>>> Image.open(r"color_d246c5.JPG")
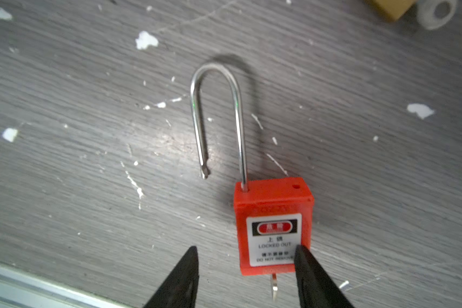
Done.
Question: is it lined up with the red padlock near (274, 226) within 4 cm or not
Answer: yep

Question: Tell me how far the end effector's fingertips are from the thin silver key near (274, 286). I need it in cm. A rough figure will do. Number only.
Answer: 4

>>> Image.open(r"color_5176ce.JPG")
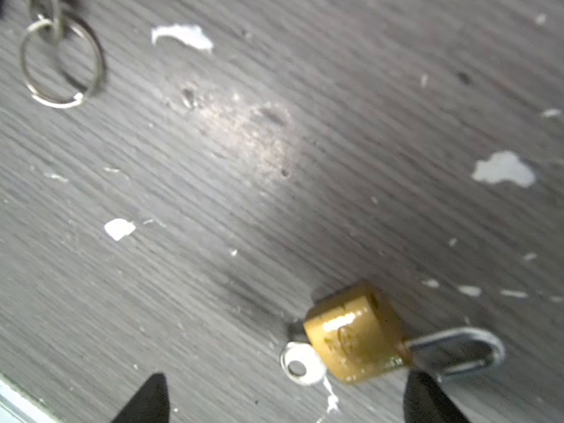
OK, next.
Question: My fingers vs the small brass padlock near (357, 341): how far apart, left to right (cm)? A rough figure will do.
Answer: 2 to the right

